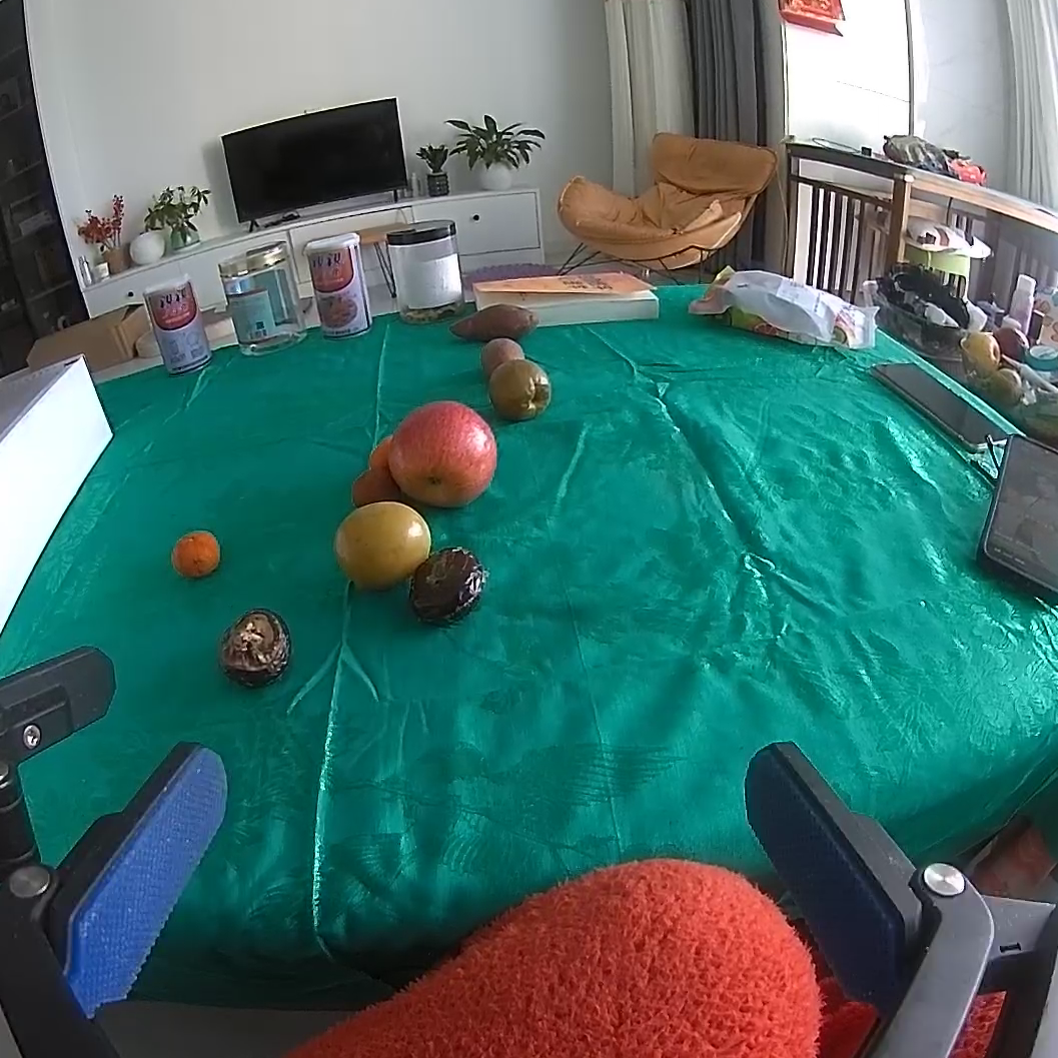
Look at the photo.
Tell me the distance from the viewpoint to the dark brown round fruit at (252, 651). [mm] Estimated at 283 mm.
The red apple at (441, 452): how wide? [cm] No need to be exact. Close to 6 cm.
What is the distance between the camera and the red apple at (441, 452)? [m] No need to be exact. Its depth is about 0.35 m.
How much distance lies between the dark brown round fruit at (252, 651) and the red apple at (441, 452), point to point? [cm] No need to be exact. That's roughly 16 cm.
